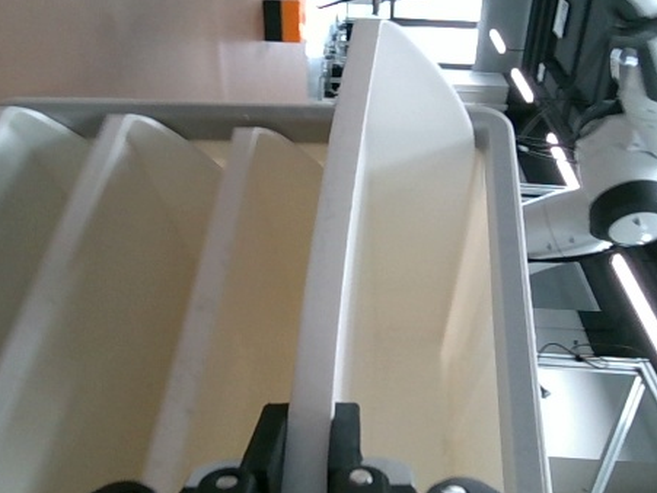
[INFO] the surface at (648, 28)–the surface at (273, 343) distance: 39 cm
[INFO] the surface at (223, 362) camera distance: 24 cm
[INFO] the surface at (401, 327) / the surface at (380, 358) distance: 3 cm
